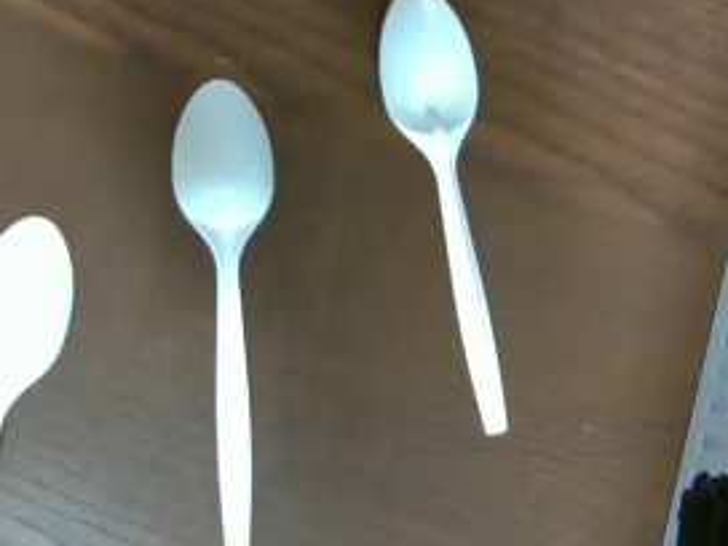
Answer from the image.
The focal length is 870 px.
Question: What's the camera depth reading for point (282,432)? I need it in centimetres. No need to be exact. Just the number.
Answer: 31

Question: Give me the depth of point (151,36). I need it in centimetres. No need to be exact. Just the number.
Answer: 32

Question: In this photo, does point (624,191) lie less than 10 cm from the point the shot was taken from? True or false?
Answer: false

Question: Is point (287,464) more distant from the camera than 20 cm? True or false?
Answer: true

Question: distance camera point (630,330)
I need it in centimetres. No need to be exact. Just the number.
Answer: 35

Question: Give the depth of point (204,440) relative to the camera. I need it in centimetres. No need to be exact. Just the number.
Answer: 31

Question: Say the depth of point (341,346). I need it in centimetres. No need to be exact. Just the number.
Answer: 32

